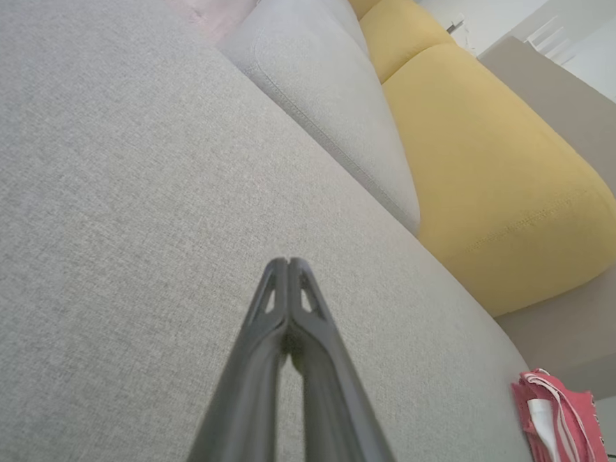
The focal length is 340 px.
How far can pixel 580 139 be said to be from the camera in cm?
107.3

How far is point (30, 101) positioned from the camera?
7.02 inches

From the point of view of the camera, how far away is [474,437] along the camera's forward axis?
346 millimetres

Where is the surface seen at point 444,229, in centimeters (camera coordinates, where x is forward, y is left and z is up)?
(83.4, -32.5, 0.2)

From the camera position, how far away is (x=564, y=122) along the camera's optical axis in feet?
3.76

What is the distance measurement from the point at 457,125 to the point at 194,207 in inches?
39.13

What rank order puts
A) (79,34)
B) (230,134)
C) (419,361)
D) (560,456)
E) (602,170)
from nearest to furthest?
(79,34)
(230,134)
(419,361)
(560,456)
(602,170)

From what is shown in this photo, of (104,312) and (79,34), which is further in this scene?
(79,34)

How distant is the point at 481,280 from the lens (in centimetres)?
81.8

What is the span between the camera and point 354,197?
0.44 m

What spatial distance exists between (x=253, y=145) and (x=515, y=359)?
62.9 cm

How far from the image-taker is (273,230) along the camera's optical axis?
27.2cm

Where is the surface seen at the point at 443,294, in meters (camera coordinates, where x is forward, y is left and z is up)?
(0.482, -0.187, -0.089)

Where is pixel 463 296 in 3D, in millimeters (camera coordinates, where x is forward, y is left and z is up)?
(580, -258, -109)

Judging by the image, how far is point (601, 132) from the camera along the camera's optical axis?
1035mm

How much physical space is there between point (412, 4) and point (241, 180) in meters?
2.31

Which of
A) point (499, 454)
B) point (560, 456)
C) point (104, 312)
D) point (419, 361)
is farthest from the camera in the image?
point (560, 456)

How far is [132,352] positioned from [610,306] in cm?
100.2

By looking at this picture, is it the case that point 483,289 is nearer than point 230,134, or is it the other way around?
point 230,134

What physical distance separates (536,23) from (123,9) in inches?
78.27

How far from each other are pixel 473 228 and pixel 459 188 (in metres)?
0.13

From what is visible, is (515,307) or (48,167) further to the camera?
(515,307)

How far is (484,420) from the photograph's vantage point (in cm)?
37.9
